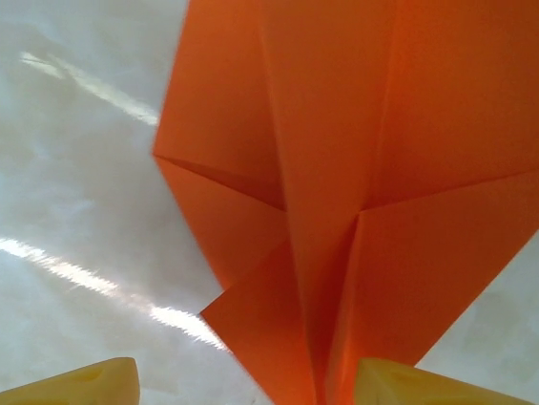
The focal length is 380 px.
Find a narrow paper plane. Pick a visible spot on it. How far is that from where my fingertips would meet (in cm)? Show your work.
Where the fingertips would meet: pixel (248, 375), depth ~ 9.3 cm
Narrow paper plane: pixel (350, 191), depth ~ 9.8 cm
Forward = object depth - fingertip depth = 9.8 - 9.3 = 0.5 cm
Right of the fingertips ~ 2.7 cm
Down from the fingertips ~ -4.6 cm
Total distance = sqrt(forward**2 + right**2 + down**2) = sqrt(0.5**2 + 2.7**2 + (-4.6)**2) = 5.4 cm
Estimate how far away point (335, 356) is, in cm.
10.7
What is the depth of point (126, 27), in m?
0.11
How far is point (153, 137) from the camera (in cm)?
12.0
